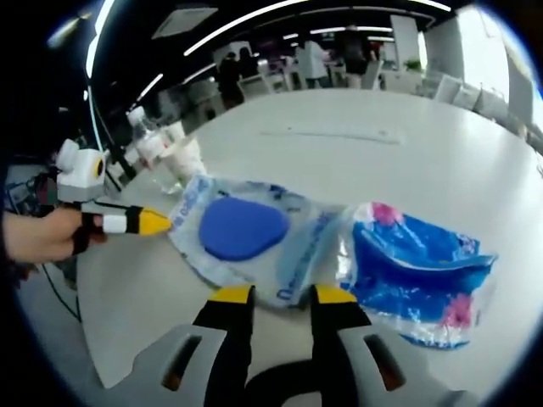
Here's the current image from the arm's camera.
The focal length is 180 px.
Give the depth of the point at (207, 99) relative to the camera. 367.5 centimetres
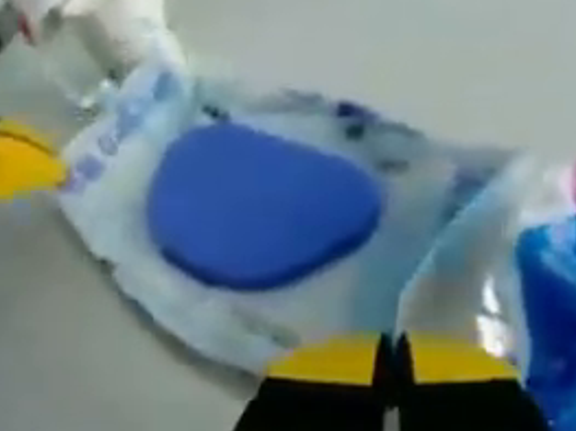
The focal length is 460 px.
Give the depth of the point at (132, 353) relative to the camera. 18.0 centimetres
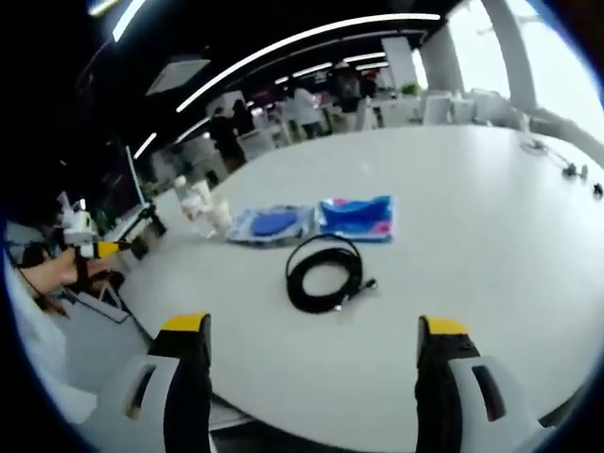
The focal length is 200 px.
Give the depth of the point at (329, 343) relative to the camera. 19.0 centimetres
